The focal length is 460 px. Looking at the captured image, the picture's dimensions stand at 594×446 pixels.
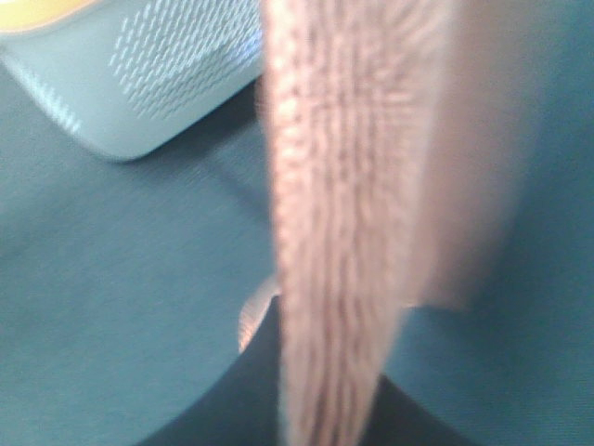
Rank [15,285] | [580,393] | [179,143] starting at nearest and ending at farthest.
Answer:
[580,393]
[15,285]
[179,143]

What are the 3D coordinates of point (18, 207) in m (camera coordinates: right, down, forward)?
(-0.263, 0.001, 0.443)

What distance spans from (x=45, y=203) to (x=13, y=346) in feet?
0.44

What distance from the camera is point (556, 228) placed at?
0.41 meters

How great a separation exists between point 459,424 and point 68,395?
289mm

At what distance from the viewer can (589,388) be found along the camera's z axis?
34.0 cm

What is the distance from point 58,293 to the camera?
1.302ft

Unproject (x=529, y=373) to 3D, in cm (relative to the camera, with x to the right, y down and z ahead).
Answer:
(17.2, 12.3, 34.8)

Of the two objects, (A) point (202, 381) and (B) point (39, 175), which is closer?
(A) point (202, 381)

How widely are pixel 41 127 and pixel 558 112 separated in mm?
537

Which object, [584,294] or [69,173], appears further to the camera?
[69,173]

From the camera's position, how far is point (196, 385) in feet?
1.16

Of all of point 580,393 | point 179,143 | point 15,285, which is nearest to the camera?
point 580,393

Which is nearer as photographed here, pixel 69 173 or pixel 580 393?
pixel 580 393

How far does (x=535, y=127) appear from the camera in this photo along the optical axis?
0.47 metres

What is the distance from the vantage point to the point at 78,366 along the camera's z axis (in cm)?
36.6

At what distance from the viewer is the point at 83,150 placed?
0.47 meters

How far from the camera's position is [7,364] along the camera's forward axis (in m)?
0.37

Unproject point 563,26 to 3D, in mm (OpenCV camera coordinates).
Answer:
(310, -210, 546)

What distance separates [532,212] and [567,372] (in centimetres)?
14.0

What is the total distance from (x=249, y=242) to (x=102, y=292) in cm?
12.9

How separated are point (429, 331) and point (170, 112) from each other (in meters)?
0.30

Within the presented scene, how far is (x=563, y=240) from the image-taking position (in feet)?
1.33
